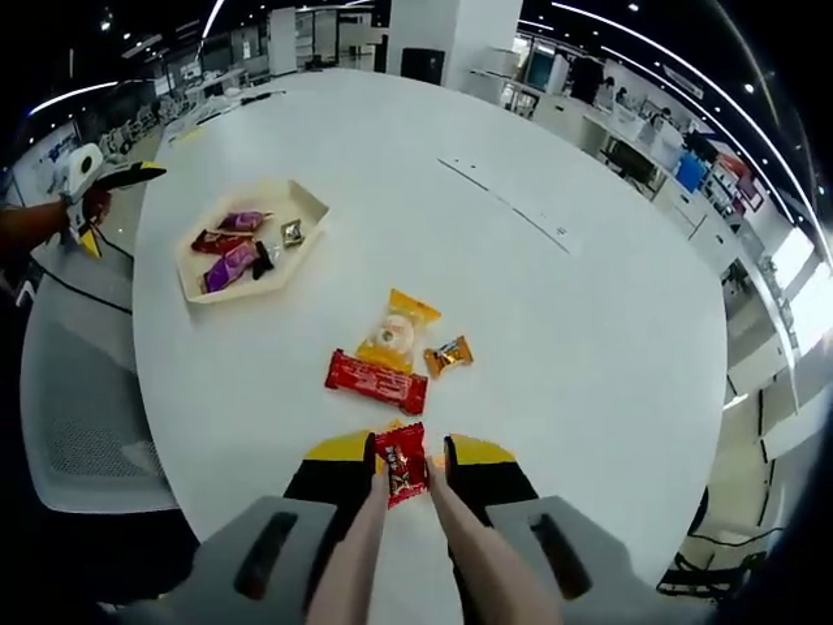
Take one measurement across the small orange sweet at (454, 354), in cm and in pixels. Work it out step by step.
Actual span ≈ 4.2 cm
Endpoints: (427, 365), (469, 348)
Span in pixels = √((469 - 427)² + (365 - 348)²) = 45 px
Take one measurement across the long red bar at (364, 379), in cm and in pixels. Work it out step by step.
Actual span ≈ 8.4 cm
Endpoints: (329, 368), (425, 398)
Span in pixels = √((425 - 329)² + (398 - 368)²) = 101 px
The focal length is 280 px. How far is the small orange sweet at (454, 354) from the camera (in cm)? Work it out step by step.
Distance = focal length × actual span / span in pixels = 280 × 4.2 / 45 = 26.1 cm
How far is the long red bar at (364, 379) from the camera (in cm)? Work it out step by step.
Distance = focal length × actual span / span in pixels = 280 × 8.4 / 101 = 23.3 cm
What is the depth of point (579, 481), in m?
0.191
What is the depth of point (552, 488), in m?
0.189
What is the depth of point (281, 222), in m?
0.320
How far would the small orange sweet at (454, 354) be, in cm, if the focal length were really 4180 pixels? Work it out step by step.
Distance = focal length × actual span / span in pixels = 4180 × 4.2 / 45 = 390.1 cm
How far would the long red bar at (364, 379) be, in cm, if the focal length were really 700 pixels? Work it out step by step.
Distance = focal length × actual span / span in pixels = 700 × 8.4 / 101 = 58.2 cm
